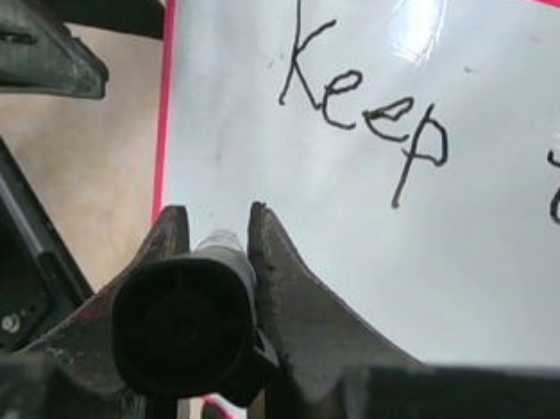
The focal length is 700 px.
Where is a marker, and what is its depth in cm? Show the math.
Location: (190, 326)
Edges: (113, 353), (255, 317)
Size in pixels = √((255 − 113)² + (353 − 317)²) = 146 px
Actual size ≈ 1.5 cm
Depth = focal length × actual size ÷ size in pixels = 700 × 1.5 ÷ 146 = 7.2 cm
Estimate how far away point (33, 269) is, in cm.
54.7
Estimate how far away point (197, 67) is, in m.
0.32
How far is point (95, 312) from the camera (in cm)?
9.2
